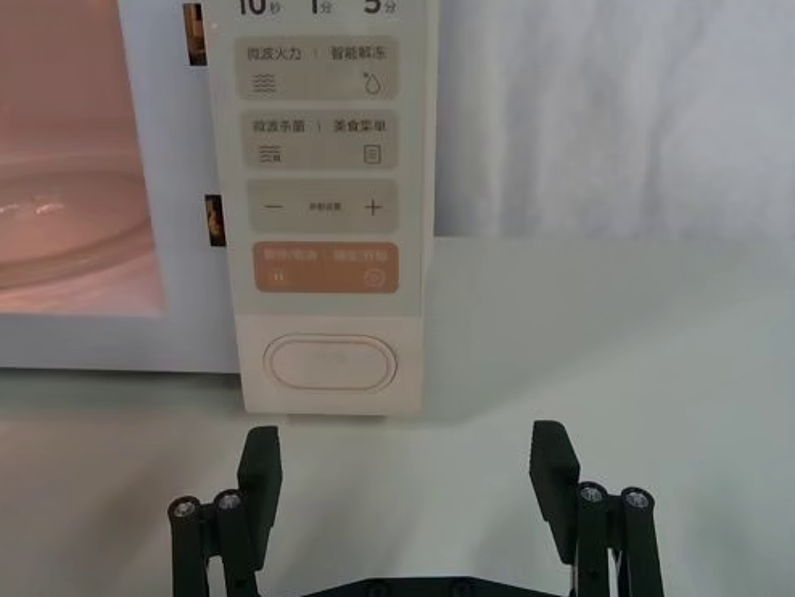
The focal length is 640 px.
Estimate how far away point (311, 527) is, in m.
0.247
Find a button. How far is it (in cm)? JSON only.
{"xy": [335, 364], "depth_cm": 27.6}
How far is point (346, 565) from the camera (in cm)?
23.2
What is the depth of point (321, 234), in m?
0.252
